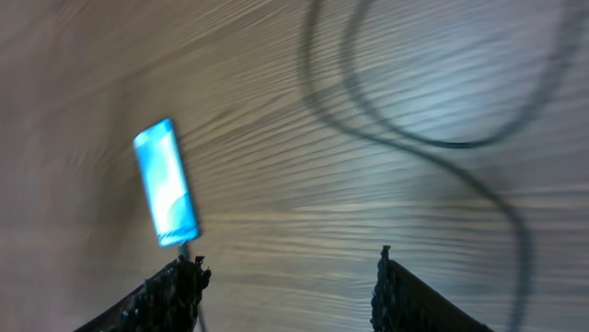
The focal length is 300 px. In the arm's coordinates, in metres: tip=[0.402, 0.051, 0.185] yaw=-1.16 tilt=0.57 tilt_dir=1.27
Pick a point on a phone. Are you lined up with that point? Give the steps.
Phone: at (154, 142)
Going straight down, the gripper lands at: (387, 190)
Error right in the picture ≈ -0.295 m
Error up in the picture ≈ 0.043 m
Picture right, in the arm's axes = (cos(yaw), sin(yaw)) = (cos(-1.16), sin(-1.16)) = (0.399, -0.917)
Picture up, in the arm's axes = (-sin(yaw), cos(yaw)) = (0.917, 0.399)
Move = error right × picture right + error up × picture up = -0.295 × (0.399, -0.917) + 0.043 × (0.917, 0.399) = (-0.078, 0.288) m
Goal = tip + move = (0.402, 0.051) + (-0.078, 0.288) = (0.324, 0.339) m
Distance to move = √((-0.078)² + 0.288²) = 0.298 m
Lined up (within 0.02 m)? 0.298 ≥ 0.02, so no
